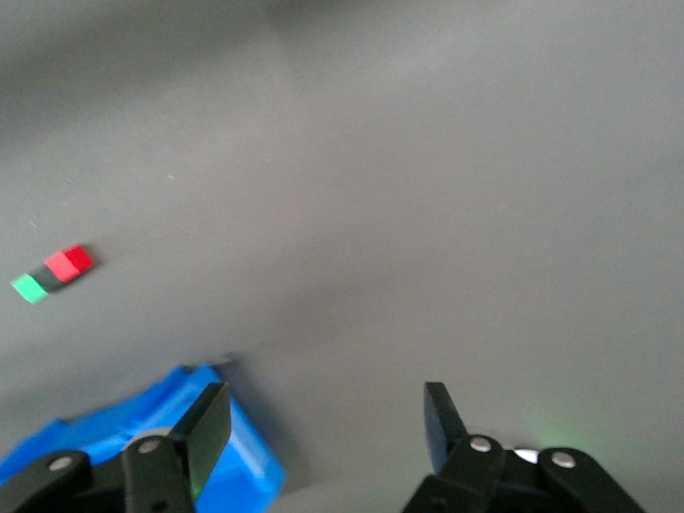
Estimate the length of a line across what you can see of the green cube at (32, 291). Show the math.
True span: about 4.1 cm
Endpoints: (19, 278), (40, 299)
Apparent span = sqrt((40 - 19)^2 + (299 - 278)^2) = 30 px
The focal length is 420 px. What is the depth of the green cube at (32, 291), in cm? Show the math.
Depth = focal length * true span / apparent span = 420 * 4.1 / 30 = 57.4 cm
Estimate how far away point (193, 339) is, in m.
0.657
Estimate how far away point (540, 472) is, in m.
0.102
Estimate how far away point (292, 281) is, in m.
0.614
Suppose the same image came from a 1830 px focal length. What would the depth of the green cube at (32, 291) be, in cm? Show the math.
Depth = focal length * true span / apparent span = 1830 * 4.1 / 30 = 250.1 cm
